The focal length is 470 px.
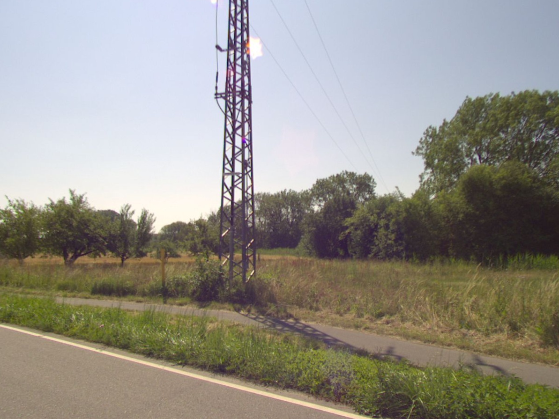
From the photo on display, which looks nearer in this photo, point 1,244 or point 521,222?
point 1,244

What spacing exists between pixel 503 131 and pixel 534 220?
11650mm

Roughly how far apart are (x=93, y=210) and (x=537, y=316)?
3784 centimetres

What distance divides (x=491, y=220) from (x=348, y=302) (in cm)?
2646

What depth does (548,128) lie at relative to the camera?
138ft

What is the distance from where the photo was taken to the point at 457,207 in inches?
1493

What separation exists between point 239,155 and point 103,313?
22.7 feet

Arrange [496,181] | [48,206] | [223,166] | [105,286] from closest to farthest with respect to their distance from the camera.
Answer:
1. [223,166]
2. [105,286]
3. [48,206]
4. [496,181]

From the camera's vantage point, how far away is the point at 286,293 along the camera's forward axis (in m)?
14.4

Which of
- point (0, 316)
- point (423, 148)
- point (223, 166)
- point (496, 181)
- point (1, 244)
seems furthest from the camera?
point (423, 148)

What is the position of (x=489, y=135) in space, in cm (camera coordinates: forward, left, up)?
(4646, -2028, 684)

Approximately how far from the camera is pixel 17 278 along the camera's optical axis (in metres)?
21.5

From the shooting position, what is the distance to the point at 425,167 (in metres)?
54.3

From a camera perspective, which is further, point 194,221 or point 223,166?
point 194,221

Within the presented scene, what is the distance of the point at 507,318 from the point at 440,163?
4485 cm

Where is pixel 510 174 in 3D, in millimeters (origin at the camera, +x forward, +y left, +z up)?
(36707, -17654, 2572)

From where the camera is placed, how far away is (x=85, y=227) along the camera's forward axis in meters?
36.2

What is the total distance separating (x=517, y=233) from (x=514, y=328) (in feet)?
94.8

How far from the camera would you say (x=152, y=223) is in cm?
3902

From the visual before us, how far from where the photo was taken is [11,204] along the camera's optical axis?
34.1 metres

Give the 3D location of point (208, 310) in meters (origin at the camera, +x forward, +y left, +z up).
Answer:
(14.46, 2.24, -3.08)

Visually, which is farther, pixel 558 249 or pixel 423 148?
pixel 423 148

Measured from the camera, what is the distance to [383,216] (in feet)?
139
